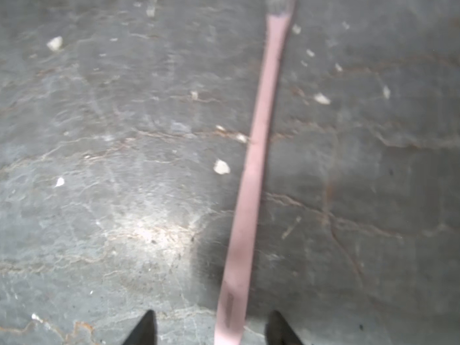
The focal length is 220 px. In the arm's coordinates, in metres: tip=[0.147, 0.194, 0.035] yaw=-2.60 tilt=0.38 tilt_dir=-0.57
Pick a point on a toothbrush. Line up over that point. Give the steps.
Toothbrush: pixel (237, 273)
Going straight down, the gripper lands at: (226, 285)
Gap right in the image: about 0.006 m
Gap up in the image: about 0.008 m
Image right, in the arm's axes = (cos(yaw), sin(yaw)) = (cos(-2.60), sin(-2.60)) = (-0.857, -0.516)
Image up, in the arm's axes = (-sin(yaw), cos(yaw)) = (0.516, -0.857)
Move = gap right * image right + gap up * image up = 0.006 * (-0.857, -0.516) + 0.008 * (0.516, -0.857) = (-0.001, -0.010) m
Target = tip + move = (0.147, 0.194) + (-0.001, -0.010) = (0.146, 0.184) m
Distance to move = sqrt((-0.001)^2 + (-0.010)^2) = 0.010 m
Lined up before the move (within 0.02 m)? 0.010 < 0.02, so yes
